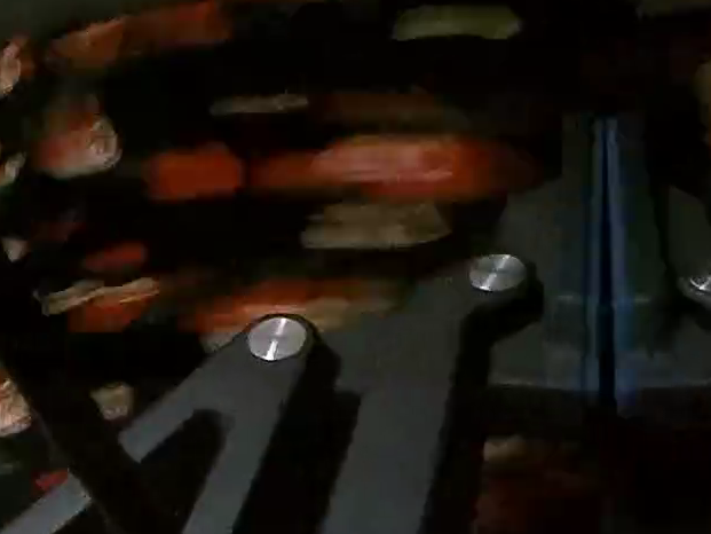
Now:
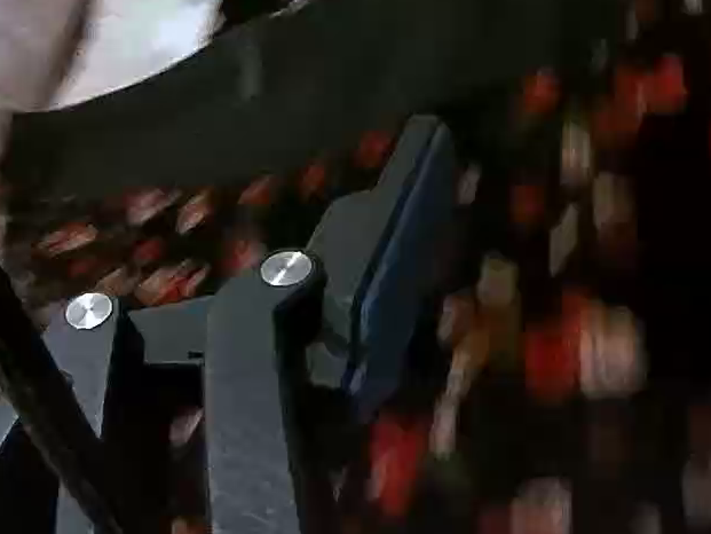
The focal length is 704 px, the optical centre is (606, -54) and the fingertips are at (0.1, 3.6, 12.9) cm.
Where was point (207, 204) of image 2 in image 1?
[22, 57]
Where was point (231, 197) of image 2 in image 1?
[49, 47]
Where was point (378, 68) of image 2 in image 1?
out of view
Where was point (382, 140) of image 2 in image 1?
out of view
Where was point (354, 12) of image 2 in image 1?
out of view
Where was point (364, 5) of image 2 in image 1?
out of view
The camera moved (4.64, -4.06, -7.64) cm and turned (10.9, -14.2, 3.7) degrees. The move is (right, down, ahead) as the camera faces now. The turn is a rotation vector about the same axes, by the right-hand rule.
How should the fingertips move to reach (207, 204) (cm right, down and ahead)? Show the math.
Match in image 1: (22, 57)
Lens distortion: too large to triangulate
Depth ≈ 27.1 cm
Right of the camera ≈ -18.4 cm
Down from the camera ≈ 11.9 cm
Offset = (right, down, depth) - fingertips = (-18.4, 11.9, 27.1) - (0.1, 3.6, 12.9) = (-18.5, 8.3, 14.2) cm
Between the fingers? no
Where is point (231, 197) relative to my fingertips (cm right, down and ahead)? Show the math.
Match in image 1: (49, 47)
Lens distortion: too large to triangulate
Depth ≈ 26.4 cm
Right of the camera ≈ -16.5 cm
Down from the camera ≈ 11.0 cm
Offset = (right, down, depth) - fingertips = (-16.5, 11.0, 26.4) - (0.1, 3.6, 12.9) = (-16.6, 7.4, 13.5) cm
Between the fingers? no
